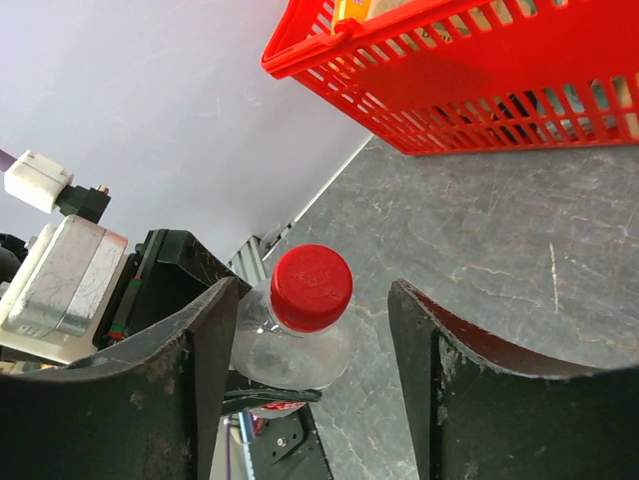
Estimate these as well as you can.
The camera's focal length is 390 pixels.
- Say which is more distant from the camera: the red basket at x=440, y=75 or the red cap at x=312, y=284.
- the red basket
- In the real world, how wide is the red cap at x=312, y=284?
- 31 millimetres
